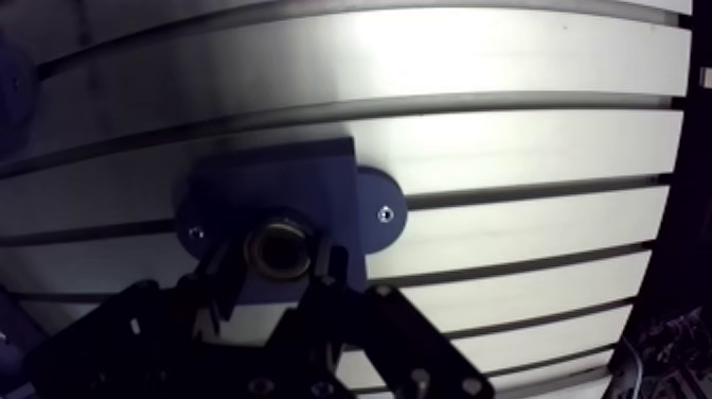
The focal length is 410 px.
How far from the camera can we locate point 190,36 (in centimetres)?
16.2

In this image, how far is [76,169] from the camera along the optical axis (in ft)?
0.620

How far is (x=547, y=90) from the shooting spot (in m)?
0.177

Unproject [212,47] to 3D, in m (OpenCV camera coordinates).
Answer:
(-0.063, -0.073, 0.165)

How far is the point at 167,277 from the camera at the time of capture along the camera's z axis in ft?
0.734

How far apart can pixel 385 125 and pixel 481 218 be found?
2.89 inches

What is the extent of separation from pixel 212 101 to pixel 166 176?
0.158 feet

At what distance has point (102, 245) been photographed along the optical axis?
213 mm

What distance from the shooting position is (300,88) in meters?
0.176

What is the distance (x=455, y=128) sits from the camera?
187 millimetres

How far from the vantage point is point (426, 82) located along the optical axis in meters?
0.175

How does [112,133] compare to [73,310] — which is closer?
[112,133]

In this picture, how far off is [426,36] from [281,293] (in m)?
0.139

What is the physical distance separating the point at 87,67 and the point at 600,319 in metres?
0.365

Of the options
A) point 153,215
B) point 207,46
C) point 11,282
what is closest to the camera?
point 207,46

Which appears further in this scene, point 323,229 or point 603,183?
point 603,183

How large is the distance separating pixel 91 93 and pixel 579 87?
0.247 metres

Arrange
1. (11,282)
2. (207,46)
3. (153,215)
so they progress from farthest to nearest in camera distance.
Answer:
(11,282), (153,215), (207,46)

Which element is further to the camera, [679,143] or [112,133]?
[679,143]

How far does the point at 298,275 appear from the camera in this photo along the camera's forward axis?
0.178 metres

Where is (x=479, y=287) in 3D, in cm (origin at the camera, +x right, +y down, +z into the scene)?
(7.7, 4.6, 23.3)

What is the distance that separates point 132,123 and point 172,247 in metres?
0.074

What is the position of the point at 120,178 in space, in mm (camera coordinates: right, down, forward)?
(-125, -17, 193)
